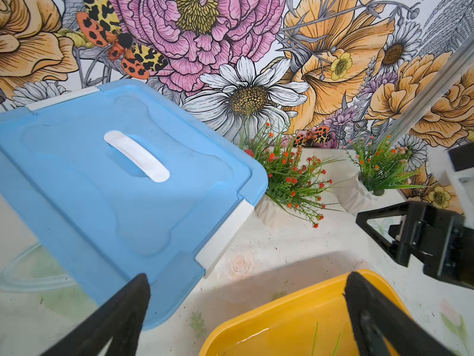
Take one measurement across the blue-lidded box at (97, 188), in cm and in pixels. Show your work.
Actual span ≈ 26.5 cm
Opposite edges: (52, 254), (162, 95)
Span in the image = √((162 − 52)² + (254 − 95)²) = 193 px
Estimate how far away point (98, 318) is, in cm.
6.6
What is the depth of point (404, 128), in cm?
70.8
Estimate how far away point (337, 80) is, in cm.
55.2
